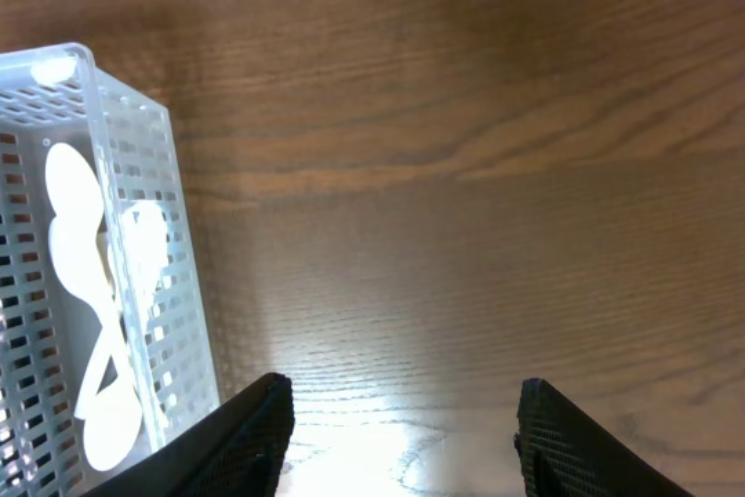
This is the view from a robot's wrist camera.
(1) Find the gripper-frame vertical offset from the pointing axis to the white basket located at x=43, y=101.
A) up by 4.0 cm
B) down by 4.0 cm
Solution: A) up by 4.0 cm
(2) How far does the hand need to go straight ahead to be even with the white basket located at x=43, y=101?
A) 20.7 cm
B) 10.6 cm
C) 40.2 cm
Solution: A) 20.7 cm
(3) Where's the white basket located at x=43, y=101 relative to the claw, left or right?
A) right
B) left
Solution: B) left
